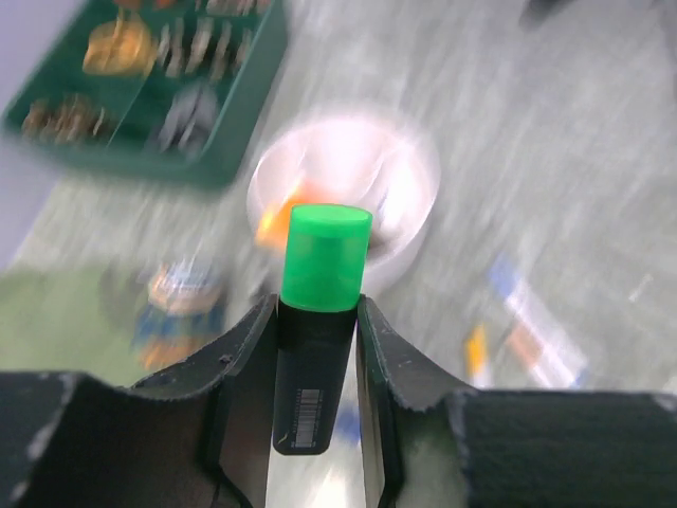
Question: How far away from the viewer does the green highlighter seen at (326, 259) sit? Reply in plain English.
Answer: Depth: 4.9 in.

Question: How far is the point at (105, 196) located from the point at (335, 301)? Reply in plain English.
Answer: The distance is about 17.5 in.

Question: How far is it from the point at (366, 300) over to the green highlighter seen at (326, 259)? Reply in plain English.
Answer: About 0.8 in apart.

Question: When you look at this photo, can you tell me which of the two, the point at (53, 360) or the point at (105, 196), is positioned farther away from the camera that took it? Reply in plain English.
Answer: The farther one is the point at (105, 196).

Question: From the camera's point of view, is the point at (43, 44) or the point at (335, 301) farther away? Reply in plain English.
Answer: That's the point at (43, 44).

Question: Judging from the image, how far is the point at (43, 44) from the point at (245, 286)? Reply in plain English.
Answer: I'd say 14.3 in.

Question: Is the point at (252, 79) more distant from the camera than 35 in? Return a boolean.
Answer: false

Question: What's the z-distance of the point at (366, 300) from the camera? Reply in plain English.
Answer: Close to 5.4 in.

